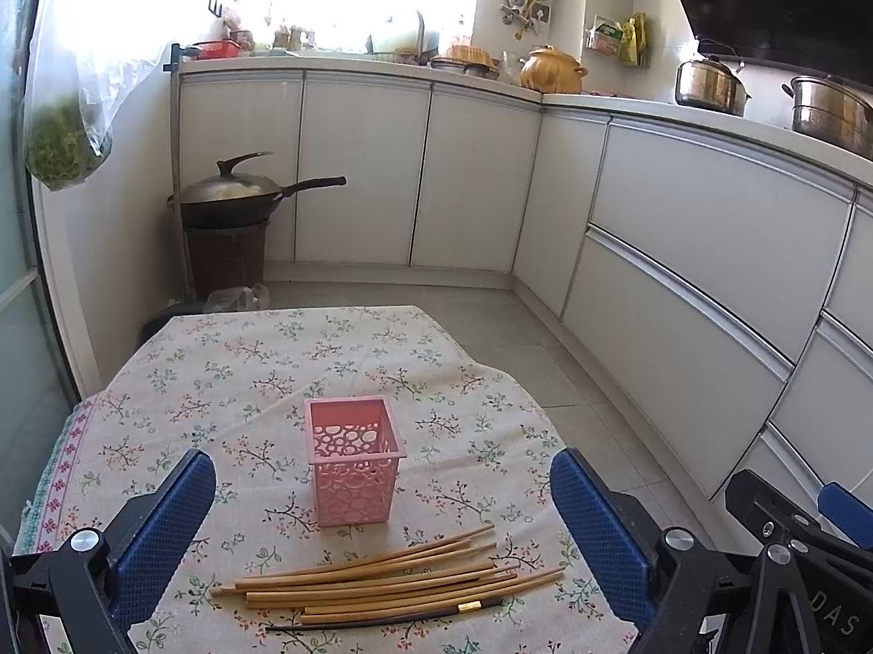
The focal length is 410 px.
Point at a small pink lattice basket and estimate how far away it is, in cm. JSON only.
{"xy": [353, 435], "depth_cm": 39.3}
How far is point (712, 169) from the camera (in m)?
0.589
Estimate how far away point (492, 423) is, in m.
0.517
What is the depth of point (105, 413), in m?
0.441
